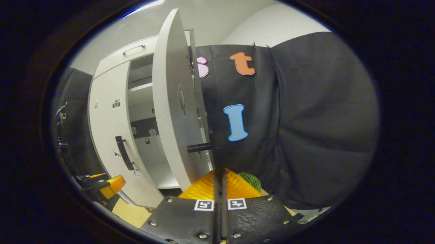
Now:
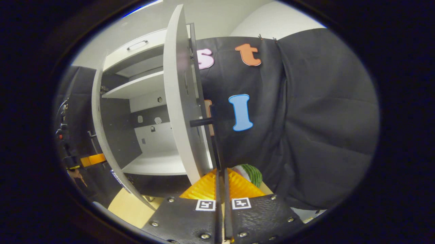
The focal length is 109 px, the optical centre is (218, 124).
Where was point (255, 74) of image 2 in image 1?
[249, 83]
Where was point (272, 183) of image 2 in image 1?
[270, 188]
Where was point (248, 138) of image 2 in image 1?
[244, 147]
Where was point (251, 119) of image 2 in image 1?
[246, 129]
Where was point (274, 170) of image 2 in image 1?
[270, 176]
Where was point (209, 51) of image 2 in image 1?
[204, 60]
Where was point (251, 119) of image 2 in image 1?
[246, 128]
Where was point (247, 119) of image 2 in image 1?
[242, 129]
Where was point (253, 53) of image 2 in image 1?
[247, 61]
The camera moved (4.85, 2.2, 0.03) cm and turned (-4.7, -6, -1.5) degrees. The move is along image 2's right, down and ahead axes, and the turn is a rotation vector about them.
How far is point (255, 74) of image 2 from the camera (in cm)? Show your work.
Match in image 1: (249, 83)
Lens distortion: too large to triangulate
Depth ≈ 70.4 cm
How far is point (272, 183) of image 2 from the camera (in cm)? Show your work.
Match in image 1: (270, 188)
Lens distortion: too large to triangulate
Depth ≈ 83.5 cm
